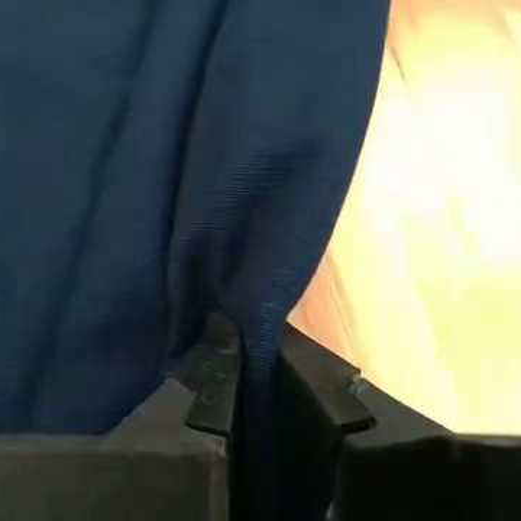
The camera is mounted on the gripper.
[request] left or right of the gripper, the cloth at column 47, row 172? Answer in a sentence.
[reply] That's left.
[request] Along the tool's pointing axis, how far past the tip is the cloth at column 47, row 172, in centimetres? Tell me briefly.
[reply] Approx. 3.0 cm.
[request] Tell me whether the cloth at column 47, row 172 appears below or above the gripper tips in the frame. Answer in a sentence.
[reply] The cloth at column 47, row 172 appears above the gripper tips in the frame.
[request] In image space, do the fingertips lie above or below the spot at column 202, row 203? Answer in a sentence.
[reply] In the photo, the fingertips are below the spot at column 202, row 203.
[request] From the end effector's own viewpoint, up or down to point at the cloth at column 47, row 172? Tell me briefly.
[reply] Up, toward the cloth at column 47, row 172.
